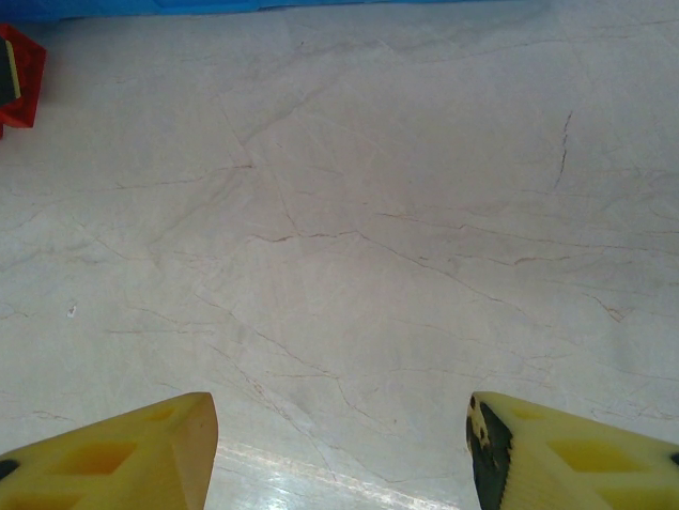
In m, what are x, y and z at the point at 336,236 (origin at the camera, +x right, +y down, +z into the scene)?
(-0.002, -0.011, 0.254)

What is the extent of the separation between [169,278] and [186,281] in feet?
0.042

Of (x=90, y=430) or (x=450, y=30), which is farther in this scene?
(x=450, y=30)

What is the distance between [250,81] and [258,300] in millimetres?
146

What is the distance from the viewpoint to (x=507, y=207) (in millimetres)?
235

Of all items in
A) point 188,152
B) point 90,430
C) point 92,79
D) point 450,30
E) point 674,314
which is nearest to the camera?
point 90,430

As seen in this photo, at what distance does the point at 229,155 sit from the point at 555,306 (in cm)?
21.5

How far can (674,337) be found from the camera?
8.30 inches

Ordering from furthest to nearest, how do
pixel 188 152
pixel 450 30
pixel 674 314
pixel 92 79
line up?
pixel 92 79 > pixel 188 152 > pixel 450 30 > pixel 674 314

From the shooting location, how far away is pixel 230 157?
0.902 feet

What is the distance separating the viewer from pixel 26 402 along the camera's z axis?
0.284 meters

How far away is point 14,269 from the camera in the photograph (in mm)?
300

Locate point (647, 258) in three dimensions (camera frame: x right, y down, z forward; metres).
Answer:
(0.159, 0.002, 0.218)

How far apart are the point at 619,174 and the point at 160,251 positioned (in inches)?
10.91

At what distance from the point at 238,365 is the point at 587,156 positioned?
0.233 metres

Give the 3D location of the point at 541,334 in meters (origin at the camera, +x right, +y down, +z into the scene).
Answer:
(0.107, 0.042, 0.223)

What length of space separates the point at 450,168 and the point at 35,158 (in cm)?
30.0

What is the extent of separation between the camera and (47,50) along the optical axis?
1.049ft

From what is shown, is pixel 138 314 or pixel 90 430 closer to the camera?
pixel 90 430

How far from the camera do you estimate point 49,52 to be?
319mm

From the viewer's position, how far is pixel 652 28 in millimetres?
232

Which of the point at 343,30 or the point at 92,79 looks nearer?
the point at 343,30

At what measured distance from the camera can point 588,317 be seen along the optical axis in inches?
8.65
